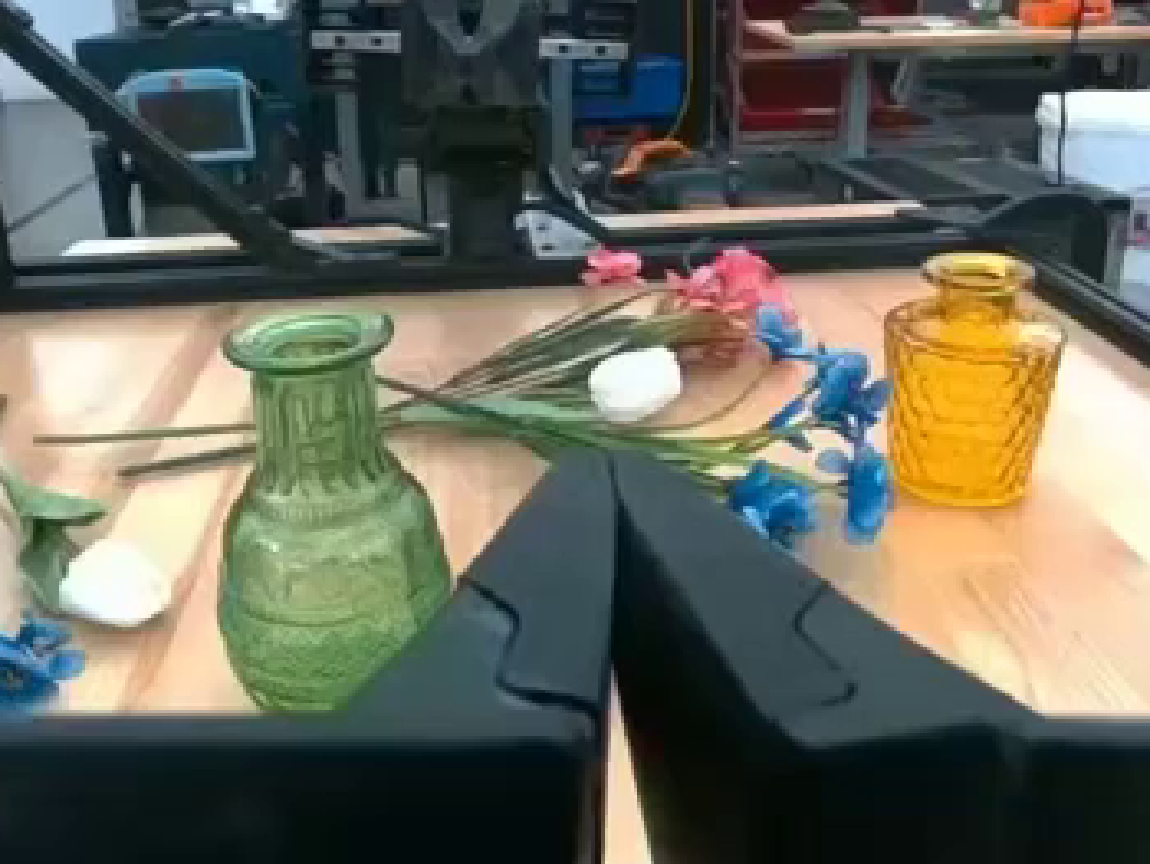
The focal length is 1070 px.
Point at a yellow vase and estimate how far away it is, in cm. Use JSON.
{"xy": [970, 346], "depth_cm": 43.2}
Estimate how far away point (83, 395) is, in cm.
60.7
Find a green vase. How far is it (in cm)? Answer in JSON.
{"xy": [333, 563], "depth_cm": 31.0}
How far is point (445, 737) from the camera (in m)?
0.034
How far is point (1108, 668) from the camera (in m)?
0.356
